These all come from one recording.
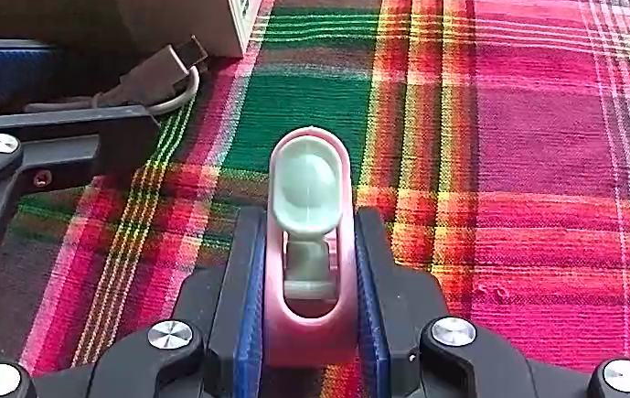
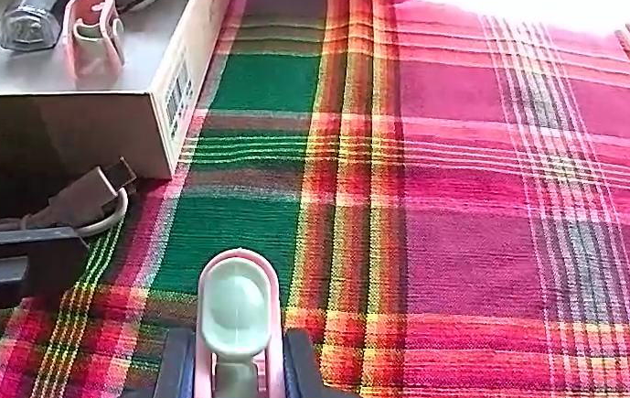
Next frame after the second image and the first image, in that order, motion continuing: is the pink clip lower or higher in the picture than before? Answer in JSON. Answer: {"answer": "higher"}
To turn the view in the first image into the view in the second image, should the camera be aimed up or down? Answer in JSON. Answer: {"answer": "up"}
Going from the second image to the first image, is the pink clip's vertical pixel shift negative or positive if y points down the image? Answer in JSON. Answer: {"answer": "negative"}
